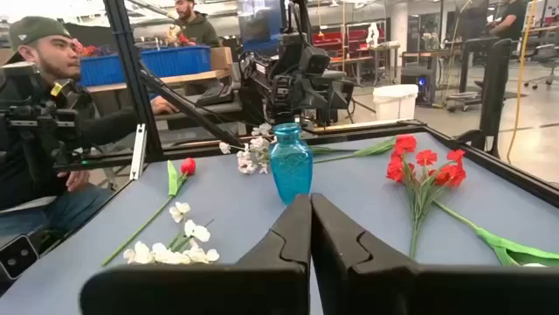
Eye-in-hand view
### Which way should the wrist shift in the image, right or left, to go from hovering above the thin green stem @ (441, 206) to hovering above the teal vase @ (290, 151)?
A. right
B. left
B

### With x increasing toward the image's left edge, which of the thin green stem @ (441, 206) or the teal vase @ (290, 151) has the larger x?
A. the teal vase
B. the thin green stem
A

